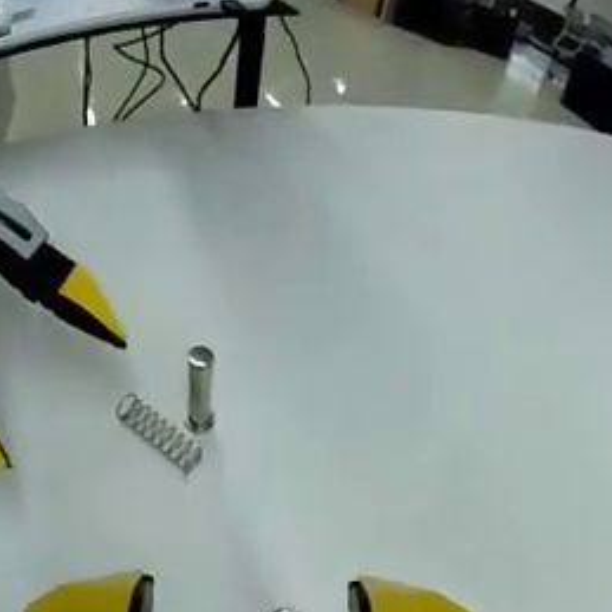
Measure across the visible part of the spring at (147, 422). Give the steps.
Real size ~ 5.3 cm
Edges: (120, 401), (198, 463)
Size in pixels = sqrt((198 - 120)**2 + (463 - 401)**2) = 100 px
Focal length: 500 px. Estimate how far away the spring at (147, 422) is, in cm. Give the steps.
Depth = focal length * real size / size in pixels = 500 * 5.3 / 100 = 26.5 cm
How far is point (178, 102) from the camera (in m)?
2.312
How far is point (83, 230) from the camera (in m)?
0.365
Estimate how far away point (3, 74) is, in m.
1.952
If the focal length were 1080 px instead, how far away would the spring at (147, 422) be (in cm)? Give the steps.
Depth = focal length * real size / size in pixels = 1080 * 5.3 / 100 = 57.2 cm
